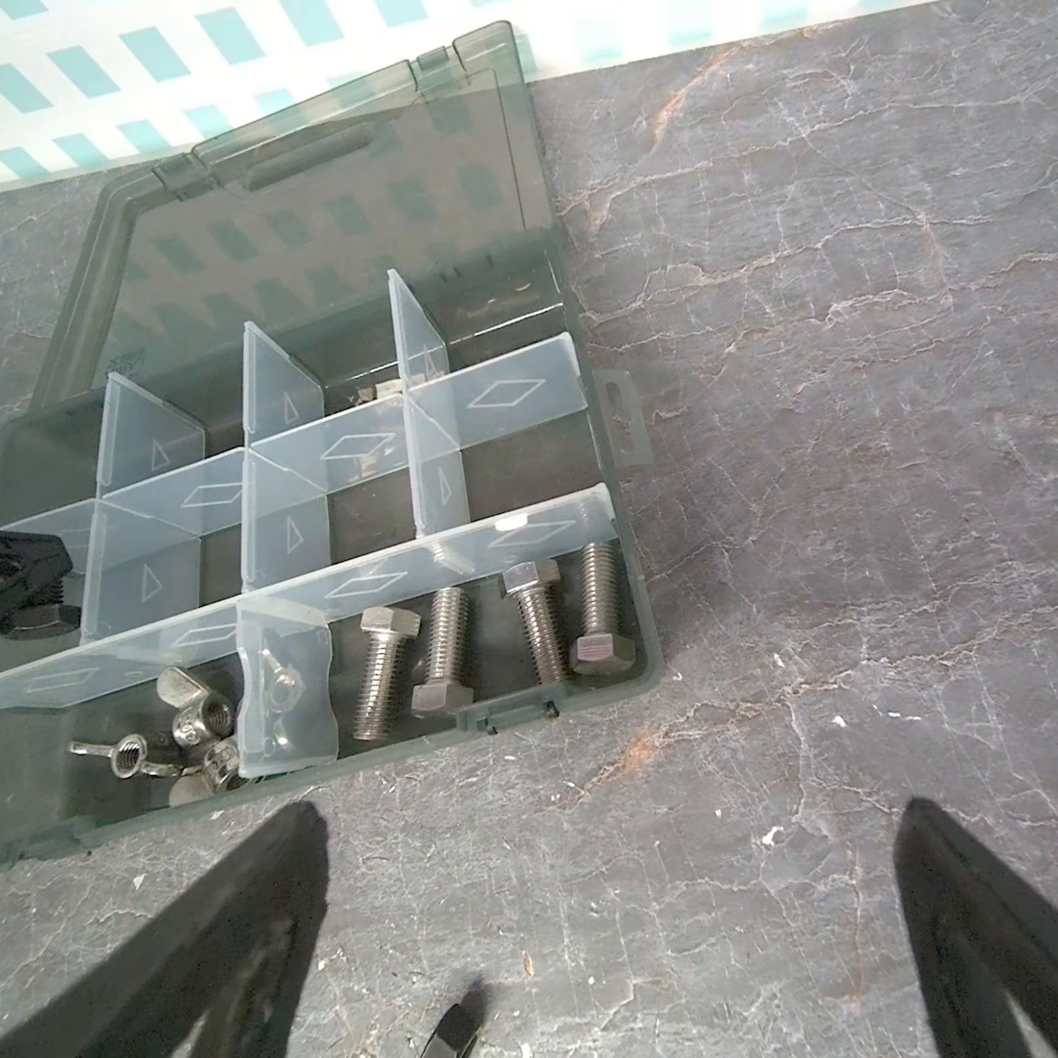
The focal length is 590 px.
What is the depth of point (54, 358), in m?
0.379
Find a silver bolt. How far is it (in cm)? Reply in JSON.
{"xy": [440, 696], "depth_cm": 23.5}
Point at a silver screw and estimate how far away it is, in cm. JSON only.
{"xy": [392, 626], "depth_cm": 25.0}
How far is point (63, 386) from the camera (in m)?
0.368
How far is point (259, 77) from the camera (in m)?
0.421
